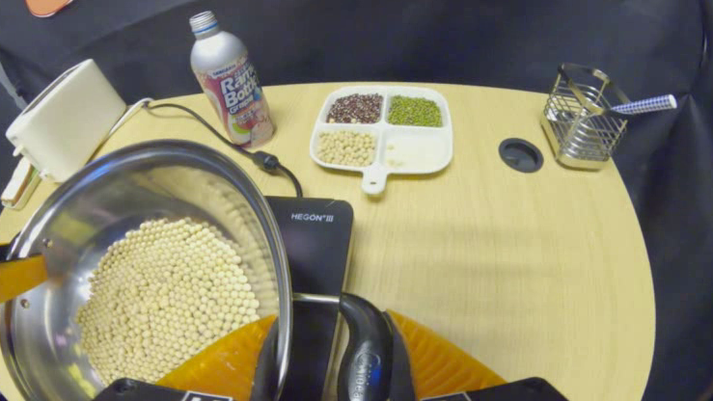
Operator: What's the camera's distance to pixel (x=135, y=292)?
Robot: 7 inches
Operator: Which is the more faraway one, pixel (x=462, y=83) or pixel (x=483, y=181)?
Robot: pixel (x=462, y=83)
Operator: How far is pixel (x=371, y=340) from me, looking through this camera?
Robot: 4 inches
Operator: Measure the straight-line distance from pixel (x=371, y=340) to pixel (x=425, y=273).
Robot: 6 inches
